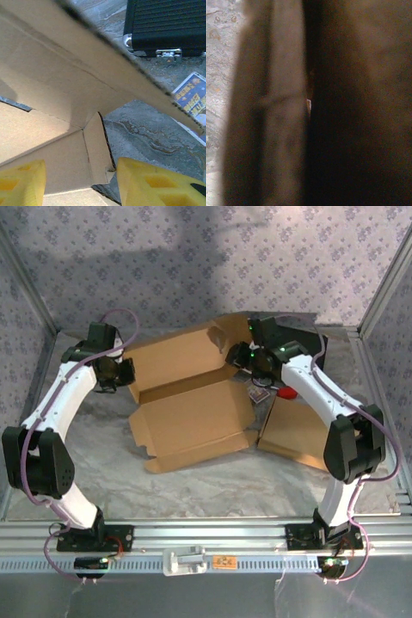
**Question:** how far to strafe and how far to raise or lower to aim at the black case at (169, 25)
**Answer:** right: 9.4 centimeters, then up: 7.1 centimeters

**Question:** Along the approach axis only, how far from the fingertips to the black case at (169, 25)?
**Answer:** 12.2 centimeters

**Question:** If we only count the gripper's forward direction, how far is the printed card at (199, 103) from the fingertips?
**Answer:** 10.8 centimeters

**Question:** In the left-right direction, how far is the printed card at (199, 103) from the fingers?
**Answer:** right: 14.1 centimeters

